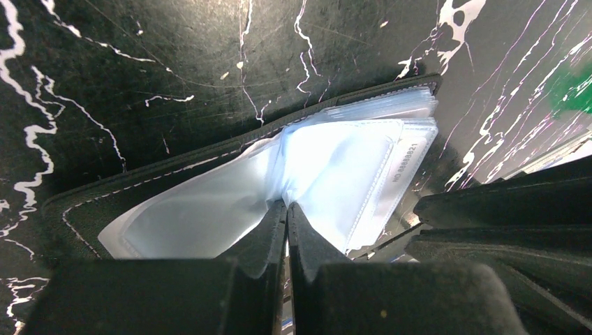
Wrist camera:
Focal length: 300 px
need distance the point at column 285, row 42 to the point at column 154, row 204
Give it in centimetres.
Straight line: 7.0 centimetres.
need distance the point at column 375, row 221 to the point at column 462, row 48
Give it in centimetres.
Straight line: 9.8 centimetres.
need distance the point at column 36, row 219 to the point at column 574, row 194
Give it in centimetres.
Straight line: 18.9 centimetres.
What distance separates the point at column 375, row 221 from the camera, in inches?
Its depth is about 6.8 inches.
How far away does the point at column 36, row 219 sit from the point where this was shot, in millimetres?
Somewhere near 88 millimetres.
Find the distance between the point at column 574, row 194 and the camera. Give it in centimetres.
The point at column 574, row 194 sits about 11.7 centimetres away.
